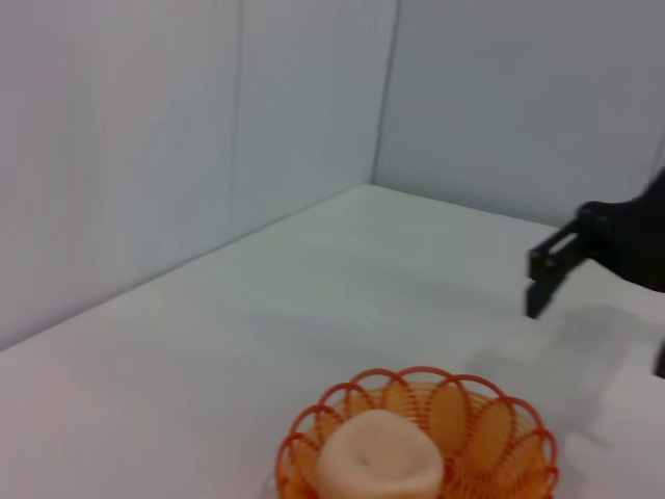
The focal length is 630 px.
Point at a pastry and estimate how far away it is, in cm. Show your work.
Pixel: (378, 457)
Edges: (320, 454), (440, 454)
Size in pixels = 440 - 320 = 120 px
True size ≈ 6.1 cm
Distance from the camera = focal length · true size / size in pixels = 630 · 6.1 / 120 = 32.0 cm
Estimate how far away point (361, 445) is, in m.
0.32
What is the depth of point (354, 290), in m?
0.63
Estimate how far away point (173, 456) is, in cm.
38.7
